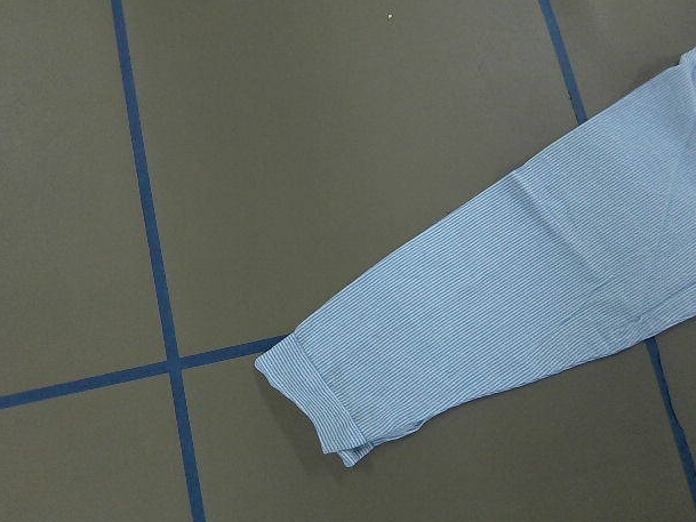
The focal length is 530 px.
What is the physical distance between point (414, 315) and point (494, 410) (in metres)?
0.102

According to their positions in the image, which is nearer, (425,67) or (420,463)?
(420,463)

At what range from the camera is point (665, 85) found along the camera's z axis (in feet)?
1.610

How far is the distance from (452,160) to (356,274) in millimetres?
136

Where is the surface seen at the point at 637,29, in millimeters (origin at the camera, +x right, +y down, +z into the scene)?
(277, -223, 508)

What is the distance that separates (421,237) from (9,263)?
13.89 inches

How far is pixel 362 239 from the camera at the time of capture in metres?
0.464

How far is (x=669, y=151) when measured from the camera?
1.589 ft

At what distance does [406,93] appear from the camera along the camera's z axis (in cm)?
49.0

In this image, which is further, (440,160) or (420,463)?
(440,160)

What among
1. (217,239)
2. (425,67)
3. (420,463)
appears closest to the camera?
(420,463)

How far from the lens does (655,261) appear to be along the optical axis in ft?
1.528

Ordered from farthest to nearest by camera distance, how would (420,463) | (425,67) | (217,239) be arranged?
1. (425,67)
2. (217,239)
3. (420,463)

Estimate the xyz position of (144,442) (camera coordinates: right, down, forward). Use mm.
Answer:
(-164, 147, 429)

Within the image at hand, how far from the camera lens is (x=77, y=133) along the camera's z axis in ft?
1.560

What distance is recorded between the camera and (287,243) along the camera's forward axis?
46.2cm

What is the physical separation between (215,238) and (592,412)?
35.2cm

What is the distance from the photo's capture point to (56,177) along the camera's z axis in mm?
467

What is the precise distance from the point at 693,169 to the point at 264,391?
0.431m

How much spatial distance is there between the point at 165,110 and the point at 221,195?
0.316ft

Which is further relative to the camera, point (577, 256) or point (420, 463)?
point (577, 256)

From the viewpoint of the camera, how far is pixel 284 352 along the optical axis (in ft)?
1.439

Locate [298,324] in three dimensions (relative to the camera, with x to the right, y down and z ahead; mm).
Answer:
(-42, 54, 449)
